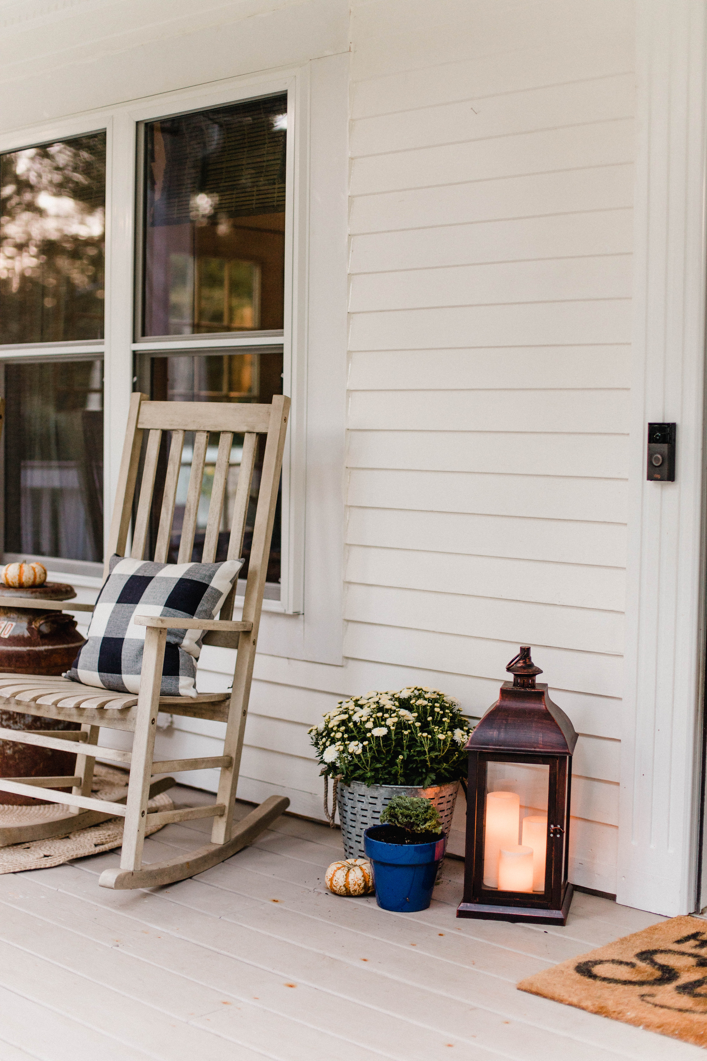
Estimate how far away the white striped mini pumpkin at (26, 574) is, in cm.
319.3
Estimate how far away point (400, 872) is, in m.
2.385
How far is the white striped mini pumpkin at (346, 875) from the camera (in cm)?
248.4
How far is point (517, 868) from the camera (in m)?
2.361
